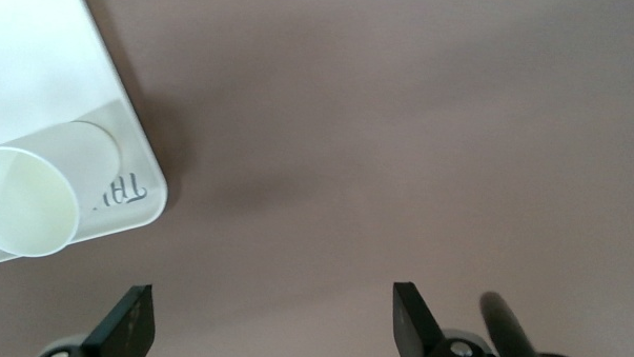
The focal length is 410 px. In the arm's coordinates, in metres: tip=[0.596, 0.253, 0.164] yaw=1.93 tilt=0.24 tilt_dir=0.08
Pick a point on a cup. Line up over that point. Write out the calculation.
Cup: at (22, 205)
Spot straight below the gripper: (298, 145)
Offset right in the picture ≈ -0.186 m
Offset up in the picture ≈ -0.022 m
Picture right, in the arm's axes = (cos(yaw), sin(yaw)) = (cos(1.93), sin(1.93)) = (-0.352, 0.936)
Picture up, in the arm's axes = (-sin(yaw), cos(yaw)) = (-0.936, -0.352)
Move = offset right × picture right + offset up × picture up = -0.186 × (-0.352, 0.936) + (-0.022) × (-0.936, -0.352) = (0.086, -0.166) m
Goal = tip + move = (0.596, 0.253) + (0.086, -0.166) = (0.682, 0.087) m
Distance to move = √(0.086² + (-0.166)²) = 0.187 m
Lined up before moving (within 0.02 m)? 0.187 ≥ 0.02, so no
